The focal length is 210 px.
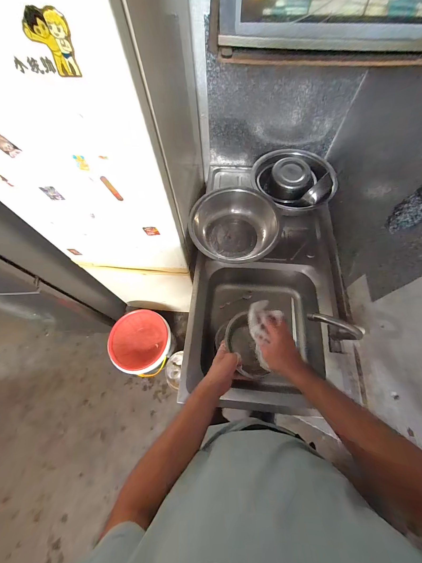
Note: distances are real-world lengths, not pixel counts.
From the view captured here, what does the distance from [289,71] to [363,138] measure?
1.149 ft

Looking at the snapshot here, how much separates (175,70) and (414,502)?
117.0 cm

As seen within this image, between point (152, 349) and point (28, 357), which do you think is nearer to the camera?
point (152, 349)

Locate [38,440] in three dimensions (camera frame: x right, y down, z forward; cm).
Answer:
(-104.9, 96.3, 132.5)

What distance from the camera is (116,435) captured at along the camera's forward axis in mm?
1313

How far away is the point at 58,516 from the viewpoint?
1.150 m

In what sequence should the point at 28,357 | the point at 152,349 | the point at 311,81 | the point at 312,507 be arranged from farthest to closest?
the point at 28,357 → the point at 152,349 → the point at 311,81 → the point at 312,507

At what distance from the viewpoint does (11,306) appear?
160.3cm

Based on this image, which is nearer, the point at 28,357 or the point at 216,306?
the point at 216,306

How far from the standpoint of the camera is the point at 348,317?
2.393ft

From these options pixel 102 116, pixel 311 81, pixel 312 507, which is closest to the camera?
pixel 312 507

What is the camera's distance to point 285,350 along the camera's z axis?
43.3 centimetres

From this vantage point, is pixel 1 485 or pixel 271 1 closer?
pixel 271 1

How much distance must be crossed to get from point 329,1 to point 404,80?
0.297 m

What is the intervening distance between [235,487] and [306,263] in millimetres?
759

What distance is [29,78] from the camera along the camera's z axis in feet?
1.073

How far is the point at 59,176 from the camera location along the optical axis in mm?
503

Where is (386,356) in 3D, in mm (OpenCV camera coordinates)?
(444, 187, 534)

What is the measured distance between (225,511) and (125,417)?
138.5cm

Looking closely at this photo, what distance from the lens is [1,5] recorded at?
25.9 cm

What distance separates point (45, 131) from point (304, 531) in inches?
27.47

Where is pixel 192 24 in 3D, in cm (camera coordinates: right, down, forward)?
(-5.6, -76.8, 62.0)

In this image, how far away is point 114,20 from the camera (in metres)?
0.269
